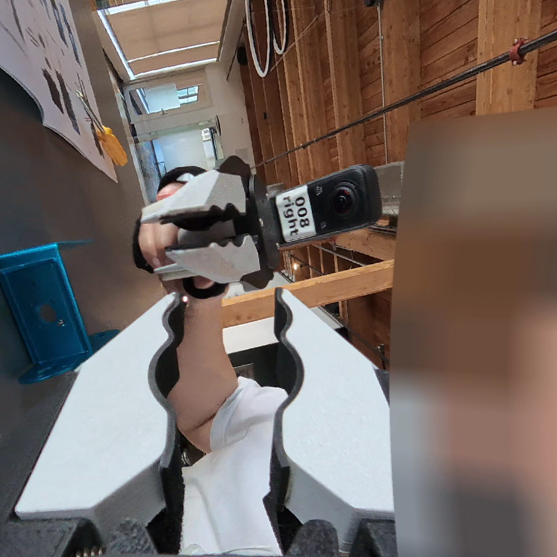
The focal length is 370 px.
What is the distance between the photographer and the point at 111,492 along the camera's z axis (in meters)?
0.057

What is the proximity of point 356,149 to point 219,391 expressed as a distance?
5.079 metres

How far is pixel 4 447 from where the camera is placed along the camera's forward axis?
0.063 metres

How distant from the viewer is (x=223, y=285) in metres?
0.271

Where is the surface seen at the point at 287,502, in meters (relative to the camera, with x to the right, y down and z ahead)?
(0.001, 0.047, 0.072)

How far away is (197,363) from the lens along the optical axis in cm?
35.4

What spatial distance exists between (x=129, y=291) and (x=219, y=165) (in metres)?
0.195

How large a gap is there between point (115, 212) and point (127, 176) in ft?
0.510

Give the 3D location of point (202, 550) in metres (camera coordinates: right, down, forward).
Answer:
(-0.053, 0.187, 0.225)

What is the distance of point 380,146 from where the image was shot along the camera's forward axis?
4.650m

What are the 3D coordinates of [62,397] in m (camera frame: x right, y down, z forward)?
(-0.051, 0.028, 0.077)

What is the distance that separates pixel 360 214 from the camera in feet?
0.946

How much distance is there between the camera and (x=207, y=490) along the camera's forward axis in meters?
0.275

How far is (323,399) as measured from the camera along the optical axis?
84mm

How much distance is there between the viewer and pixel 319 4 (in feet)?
18.247
